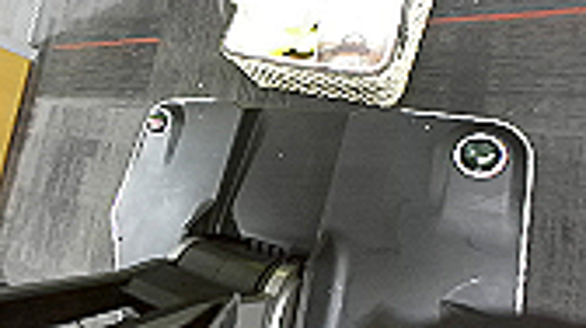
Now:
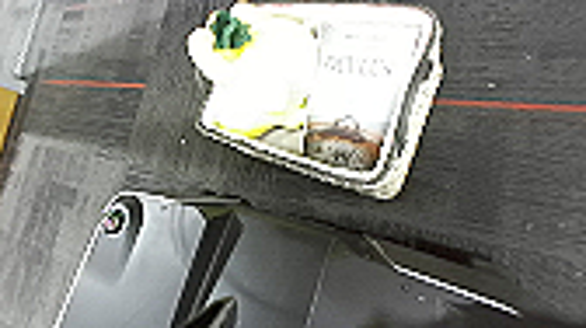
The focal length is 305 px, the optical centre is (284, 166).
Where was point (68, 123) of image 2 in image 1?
[83, 82]
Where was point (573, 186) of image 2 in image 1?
[545, 75]
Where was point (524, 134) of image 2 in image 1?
[505, 38]
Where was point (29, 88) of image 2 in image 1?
[40, 56]
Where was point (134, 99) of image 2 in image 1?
[149, 53]
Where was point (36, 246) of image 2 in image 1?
[60, 196]
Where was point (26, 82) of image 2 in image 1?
[37, 50]
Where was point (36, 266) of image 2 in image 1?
[61, 215]
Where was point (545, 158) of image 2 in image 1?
[522, 56]
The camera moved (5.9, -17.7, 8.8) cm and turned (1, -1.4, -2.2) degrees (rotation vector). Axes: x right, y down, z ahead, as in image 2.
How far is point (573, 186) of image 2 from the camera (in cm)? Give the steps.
Same point in image 1: (545, 75)
Lens distortion: small
With the camera's turn undone = (545, 75) rotated by (-1, 1.4, 2.2) degrees = (560, 89)
Parallax in y = 89 - 186 = -97 px
Pixels from centre = 89 - 166 = -77 px
Depth = (focal length * move down - pixels from centre * move ahead) / parallax = (305 * (-17.7) - (-77) * 8.8) / (-97) = (-5398.5 - (-677.6)) / (-97) = -4720.9 / (-97) = 48.7 cm
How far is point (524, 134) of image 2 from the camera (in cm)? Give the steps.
Same point in image 1: (505, 38)
Lens distortion: small
With the camera's turn undone = (505, 38) rotated by (-1, 1.4, 2.2) degrees = (520, 51)
Parallax in y = 51 - 134 = -83 px
Pixels from centre = 51 - 166 = -115 px
Depth = (focal length * move down - pixels from centre * move ahead) / parallax = (305 * (-17.7) - (-115) * 8.8) / (-83) = (-5398.5 - (-1012)) / (-83) = -4386.5 / (-83) = 52.8 cm
